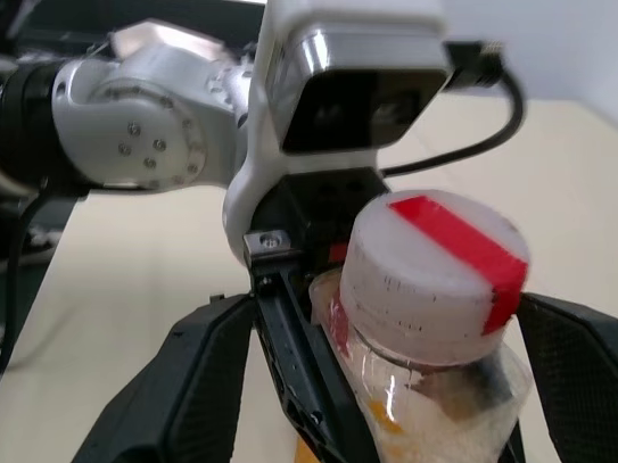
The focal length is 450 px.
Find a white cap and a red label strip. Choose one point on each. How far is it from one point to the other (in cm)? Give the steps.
White cap: pixel (435, 269), depth ≈ 8.7 cm
Red label strip: pixel (478, 251), depth ≈ 9.2 cm
Difference across the image ≈ 1.1 cm
Depth difference = 9.2 − 8.7 = 0.5 cm
Distance = √(difference across the image² + depth difference²) = √(1.1² + 0.5²) = 1.2 cm
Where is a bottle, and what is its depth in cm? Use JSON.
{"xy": [420, 303], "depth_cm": 8.6}
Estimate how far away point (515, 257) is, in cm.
9.4
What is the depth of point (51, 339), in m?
0.272
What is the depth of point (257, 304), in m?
0.124
